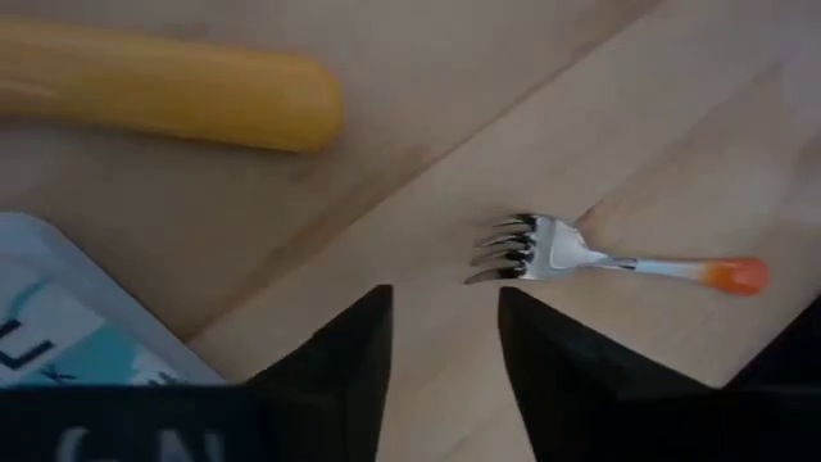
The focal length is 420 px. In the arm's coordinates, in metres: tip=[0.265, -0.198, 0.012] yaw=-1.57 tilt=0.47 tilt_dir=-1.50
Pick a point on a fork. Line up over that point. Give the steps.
Fork: at (611, 262)
Where the gripper would land: (411, 276)
Offset right in the picture ≈ 0.097 m
Offset up in the picture ≈ -0.014 m (measured parallel to the ground, though from here the point appears above the landing spot)
Picture right, in the arm's axes = (cos(yaw), sin(yaw)) = (cos(-1.57), sin(-1.57)) = (0.001, -1.000)
Picture up, in the arm's axes = (-sin(yaw), cos(yaw)) = (1.000, 0.001)
Move = offset right × picture right + offset up × picture up = 0.097 × (0.001, -1.000) + (-0.014) × (1.000, 0.001) = (-0.014, -0.097) m
Goal = tip + move = (0.265, -0.198) + (-0.014, -0.097) = (0.251, -0.295) m
Length of the move = √((-0.014)² + (-0.097)²) = 0.098 m
Lined up before moving (within 0.02 m)? 0.098 ≥ 0.02, so no
